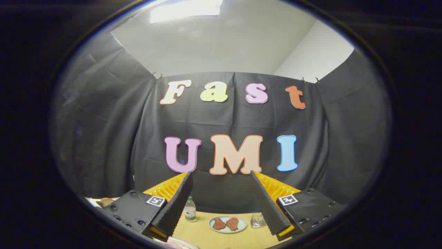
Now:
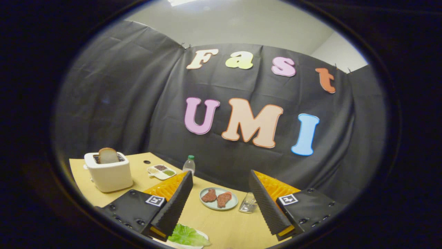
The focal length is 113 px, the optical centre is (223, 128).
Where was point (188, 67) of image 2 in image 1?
[161, 102]
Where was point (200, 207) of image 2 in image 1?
[216, 235]
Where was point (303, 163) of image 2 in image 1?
[291, 177]
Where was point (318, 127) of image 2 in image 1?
[297, 144]
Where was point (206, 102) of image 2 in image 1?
[187, 141]
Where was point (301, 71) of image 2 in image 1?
[273, 95]
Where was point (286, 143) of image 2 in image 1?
[271, 165]
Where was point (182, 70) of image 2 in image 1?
[155, 105]
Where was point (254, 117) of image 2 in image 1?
[237, 150]
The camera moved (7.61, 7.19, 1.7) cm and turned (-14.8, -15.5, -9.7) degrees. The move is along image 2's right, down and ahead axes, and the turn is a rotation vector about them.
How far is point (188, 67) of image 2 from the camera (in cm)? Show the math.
In image 1: (161, 102)
Lens distortion: too large to triangulate
Depth ≈ 80.0 cm
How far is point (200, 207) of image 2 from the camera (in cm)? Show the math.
In image 1: (216, 235)
Lens distortion: too large to triangulate
Depth ≈ 38.3 cm
